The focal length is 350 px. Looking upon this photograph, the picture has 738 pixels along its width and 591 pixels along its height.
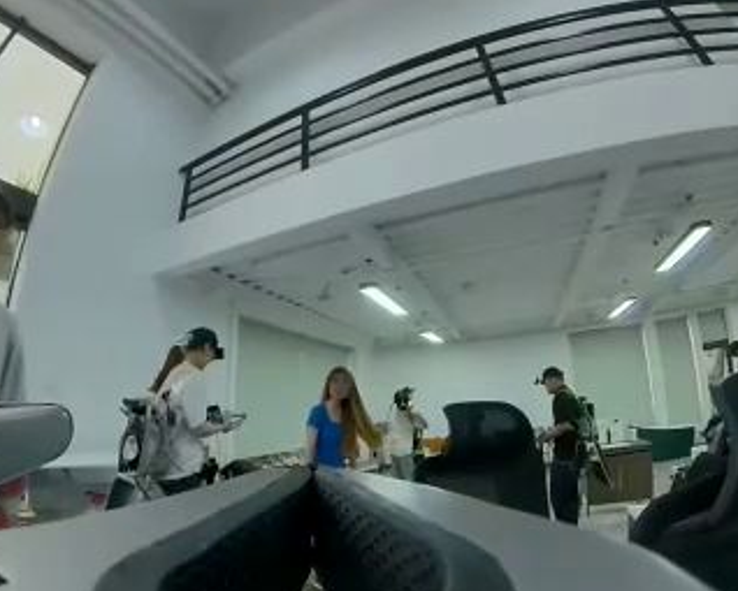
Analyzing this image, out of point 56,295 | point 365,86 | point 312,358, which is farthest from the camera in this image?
point 312,358

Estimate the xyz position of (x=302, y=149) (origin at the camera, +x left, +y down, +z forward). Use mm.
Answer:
(508, -1175, 2641)

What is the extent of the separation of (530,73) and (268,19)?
2985 mm

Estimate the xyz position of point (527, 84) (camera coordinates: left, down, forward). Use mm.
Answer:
(-1082, -1385, 2067)

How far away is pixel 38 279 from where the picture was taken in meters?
1.896

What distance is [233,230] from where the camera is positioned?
8.334ft

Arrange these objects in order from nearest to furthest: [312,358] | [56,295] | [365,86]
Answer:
[56,295], [365,86], [312,358]

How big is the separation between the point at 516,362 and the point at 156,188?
5.636m

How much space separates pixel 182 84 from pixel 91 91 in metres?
1.168

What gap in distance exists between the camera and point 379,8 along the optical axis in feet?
9.527

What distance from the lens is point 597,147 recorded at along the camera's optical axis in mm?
1643

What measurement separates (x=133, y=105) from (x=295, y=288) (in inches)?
106.63

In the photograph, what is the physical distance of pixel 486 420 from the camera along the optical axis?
0.977m

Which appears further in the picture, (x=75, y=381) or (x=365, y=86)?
(x=365, y=86)

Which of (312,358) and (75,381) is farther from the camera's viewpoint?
(312,358)

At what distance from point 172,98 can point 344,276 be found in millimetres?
2864

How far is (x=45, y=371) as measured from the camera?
184.0 cm

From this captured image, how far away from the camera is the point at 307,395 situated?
199.01 inches

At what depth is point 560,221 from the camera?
2768mm

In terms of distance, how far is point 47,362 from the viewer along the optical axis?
6.128ft

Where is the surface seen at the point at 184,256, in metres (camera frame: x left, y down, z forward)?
(1.575, -0.349, 2.730)

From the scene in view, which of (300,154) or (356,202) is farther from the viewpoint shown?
(300,154)

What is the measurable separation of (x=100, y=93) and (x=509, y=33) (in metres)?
3.569
